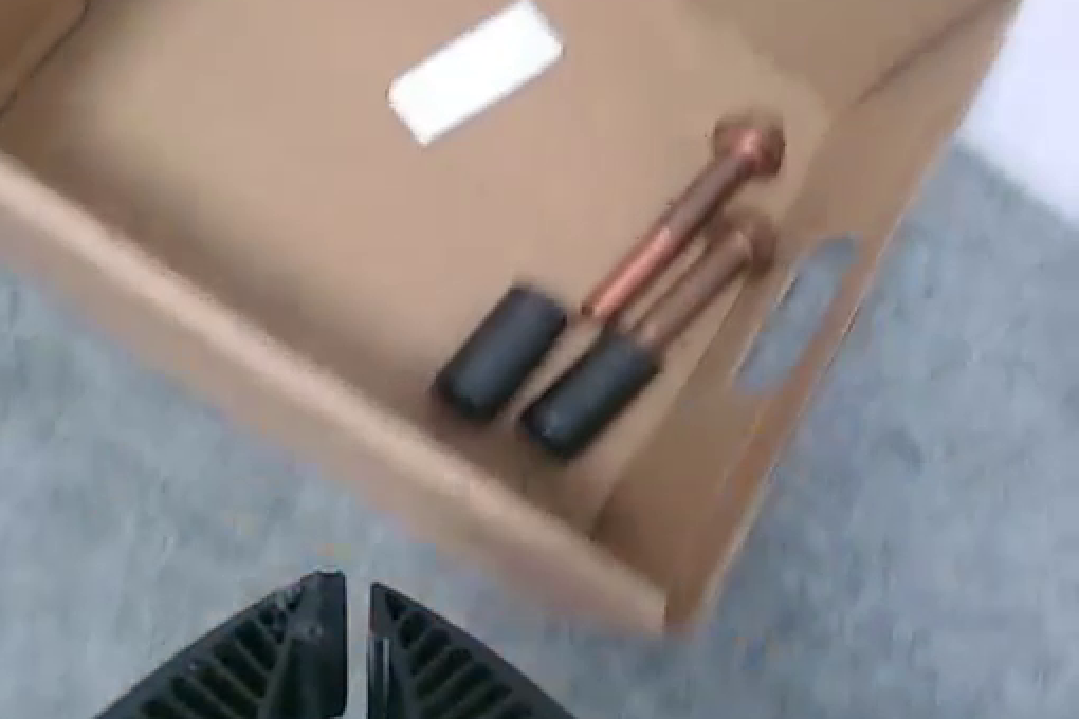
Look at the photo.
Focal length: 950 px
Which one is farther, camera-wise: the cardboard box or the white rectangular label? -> the white rectangular label
